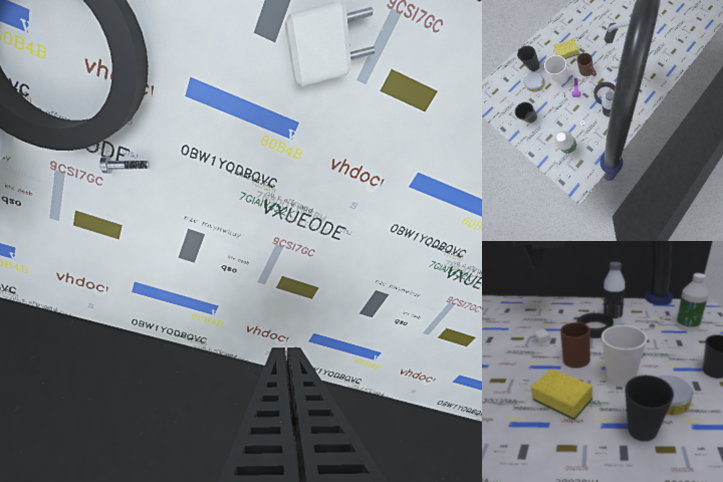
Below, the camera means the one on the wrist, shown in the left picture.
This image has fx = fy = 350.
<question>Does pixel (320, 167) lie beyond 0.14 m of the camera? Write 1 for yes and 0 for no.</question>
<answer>1</answer>
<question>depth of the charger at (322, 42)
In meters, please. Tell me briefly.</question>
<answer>The charger at (322, 42) appears at a camera distance of 0.185 m.</answer>
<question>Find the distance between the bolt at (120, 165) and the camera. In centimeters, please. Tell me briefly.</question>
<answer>The depth of the bolt at (120, 165) is 23.6 cm.</answer>
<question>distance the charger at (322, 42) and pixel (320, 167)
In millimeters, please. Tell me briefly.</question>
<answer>distance from the charger at (322, 42) to pixel (320, 167) is roughly 80 mm</answer>
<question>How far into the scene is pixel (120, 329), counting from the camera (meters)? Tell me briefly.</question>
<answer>Measured from the camera, pixel (120, 329) is 0.552 m away.</answer>
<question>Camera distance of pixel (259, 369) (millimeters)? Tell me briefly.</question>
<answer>From the lens, pixel (259, 369) is about 581 mm away.</answer>
